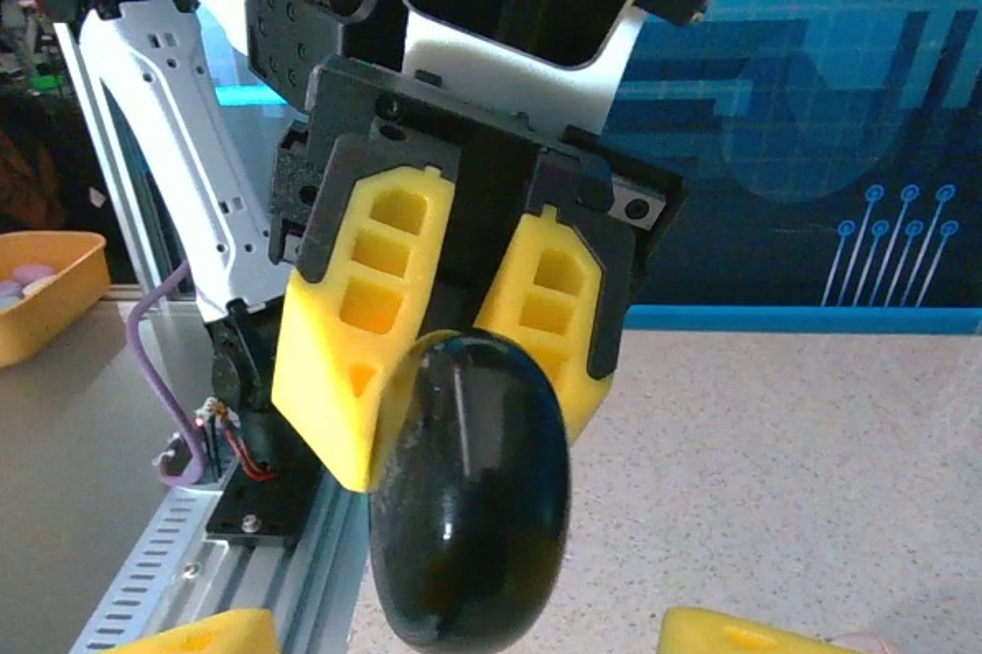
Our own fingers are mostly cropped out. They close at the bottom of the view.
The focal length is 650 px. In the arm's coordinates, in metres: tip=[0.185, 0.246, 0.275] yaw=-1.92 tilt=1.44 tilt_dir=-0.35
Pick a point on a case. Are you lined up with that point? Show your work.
Case: pixel (472, 496)
Spot straight below the gripper: (466, 641)
Gap right in the picture ≈ 0.001 m
Gap up in the picture ≈ 0.004 m
Picture right, in the arm's axes = (cos(yaw), sin(yaw)) = (cos(-1.92), sin(-1.92)) = (-0.342, -0.940)
Picture up, in the arm's axes = (-sin(yaw), cos(yaw)) = (0.940, -0.342)
Move = gap right * picture right + gap up * picture up = 0.001 * (-0.342, -0.940) + 0.004 * (0.940, -0.342) = (0.003, -0.002) m
Target = tip + move = (0.185, 0.246) + (0.003, -0.002) = (0.188, 0.244) m
Length of the move = sqrt(0.003^2 + (-0.002)^2) = 0.004 m
Lined up (within 0.02 m)? 0.004 < 0.02, so yes
